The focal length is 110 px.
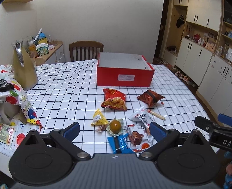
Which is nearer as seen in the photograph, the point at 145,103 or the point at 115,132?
the point at 115,132

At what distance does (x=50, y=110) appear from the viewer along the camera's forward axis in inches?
15.48

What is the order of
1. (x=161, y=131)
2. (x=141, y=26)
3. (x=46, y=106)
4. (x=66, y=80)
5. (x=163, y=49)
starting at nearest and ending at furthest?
(x=161, y=131)
(x=46, y=106)
(x=66, y=80)
(x=141, y=26)
(x=163, y=49)

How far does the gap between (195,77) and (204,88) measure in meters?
0.363

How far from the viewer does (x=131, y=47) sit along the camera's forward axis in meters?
1.351

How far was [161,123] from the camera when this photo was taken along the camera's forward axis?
0.388 m

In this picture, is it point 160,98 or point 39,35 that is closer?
point 160,98

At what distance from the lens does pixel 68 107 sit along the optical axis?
41.3cm

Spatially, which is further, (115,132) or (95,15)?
(95,15)

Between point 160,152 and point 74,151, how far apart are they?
0.058 meters

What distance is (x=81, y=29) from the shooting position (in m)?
1.092

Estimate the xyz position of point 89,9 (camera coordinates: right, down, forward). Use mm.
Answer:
(-297, -1017, 935)

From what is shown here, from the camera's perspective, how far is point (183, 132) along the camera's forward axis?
356mm

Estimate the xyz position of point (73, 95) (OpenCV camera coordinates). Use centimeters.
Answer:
(-18.7, -0.7, 46.7)

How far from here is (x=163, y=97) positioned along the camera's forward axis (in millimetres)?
433

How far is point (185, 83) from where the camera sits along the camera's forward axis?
85.06 inches

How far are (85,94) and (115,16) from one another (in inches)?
43.89

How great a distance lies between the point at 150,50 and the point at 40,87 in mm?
1444

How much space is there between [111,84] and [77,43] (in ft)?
3.186

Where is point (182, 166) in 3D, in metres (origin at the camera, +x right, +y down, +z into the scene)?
(0.038, 0.039, 0.042)

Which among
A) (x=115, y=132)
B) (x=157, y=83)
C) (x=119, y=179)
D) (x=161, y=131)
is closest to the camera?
(x=119, y=179)

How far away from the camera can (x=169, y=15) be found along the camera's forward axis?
84.82 inches

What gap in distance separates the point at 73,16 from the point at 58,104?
3.746 ft
